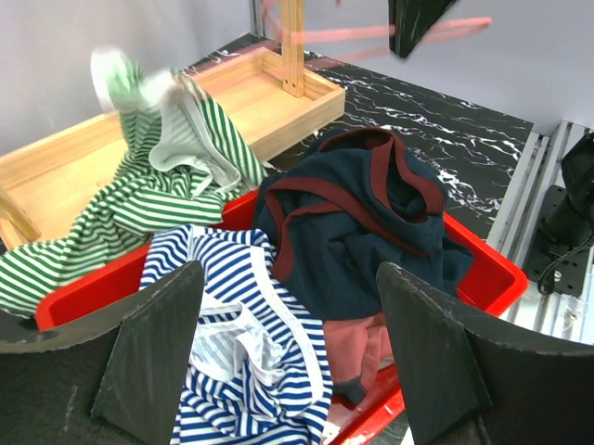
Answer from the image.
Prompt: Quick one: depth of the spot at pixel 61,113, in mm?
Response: ~627 mm.

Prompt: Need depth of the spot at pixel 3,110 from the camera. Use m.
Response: ~0.551 m.

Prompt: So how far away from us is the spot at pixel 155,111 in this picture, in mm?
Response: ~402 mm.

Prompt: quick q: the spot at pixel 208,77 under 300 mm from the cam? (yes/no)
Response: No.

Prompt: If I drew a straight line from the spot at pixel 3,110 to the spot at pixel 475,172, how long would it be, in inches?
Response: ~29.9 in.

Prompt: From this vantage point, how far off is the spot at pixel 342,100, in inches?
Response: ~26.5 in.

